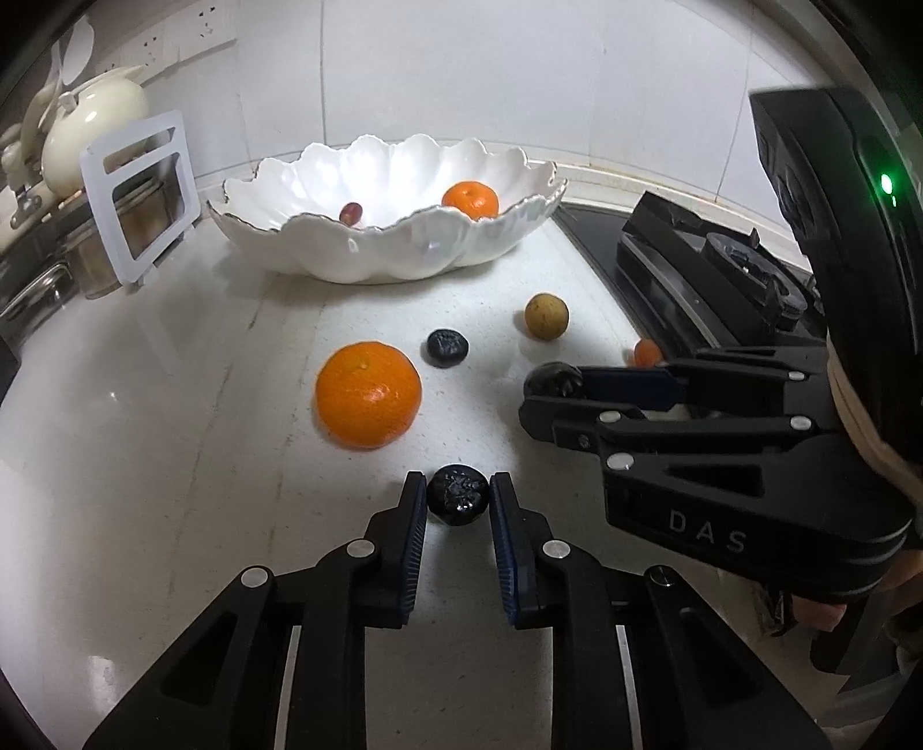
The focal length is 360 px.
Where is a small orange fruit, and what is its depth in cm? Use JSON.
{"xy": [367, 389], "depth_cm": 13.1}
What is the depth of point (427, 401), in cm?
17.0
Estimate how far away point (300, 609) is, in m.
0.062
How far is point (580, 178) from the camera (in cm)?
38.7
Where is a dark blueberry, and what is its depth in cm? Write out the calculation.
Pixel: (456, 490)
Edge pixels: (434, 475), (482, 512)
Size in pixels = √((482 − 434)² + (512 − 475)²) = 61 px
Real size ≈ 2.1 cm
Distance = focal length × real size ÷ size in pixels = 360 × 2.1 ÷ 61 = 12.4 cm
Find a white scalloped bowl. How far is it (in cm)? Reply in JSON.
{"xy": [299, 201], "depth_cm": 28.6}
